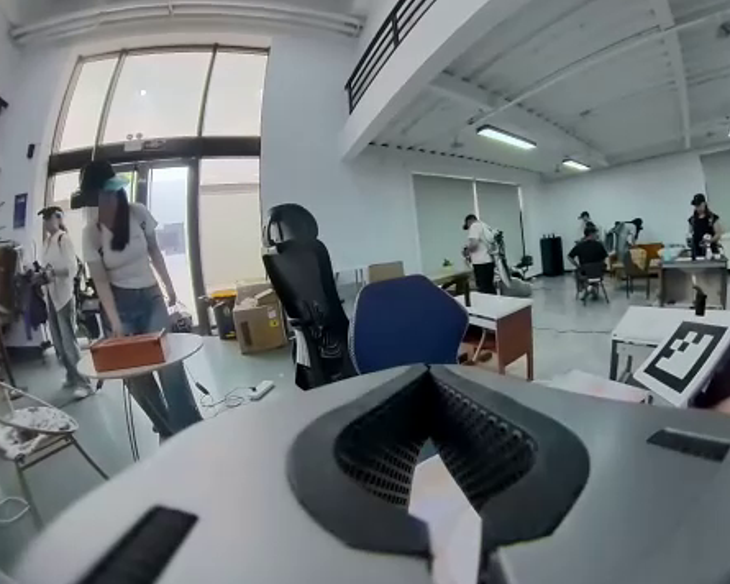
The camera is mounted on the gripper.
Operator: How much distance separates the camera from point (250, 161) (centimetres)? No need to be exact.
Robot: 329 cm
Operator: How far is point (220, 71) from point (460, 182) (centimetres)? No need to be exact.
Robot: 463 cm
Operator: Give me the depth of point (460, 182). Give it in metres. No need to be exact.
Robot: 4.25 m
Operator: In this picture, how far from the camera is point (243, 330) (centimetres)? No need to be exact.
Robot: 259 cm
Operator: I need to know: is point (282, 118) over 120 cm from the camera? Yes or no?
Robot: Yes
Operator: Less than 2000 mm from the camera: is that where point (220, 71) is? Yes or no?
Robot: No
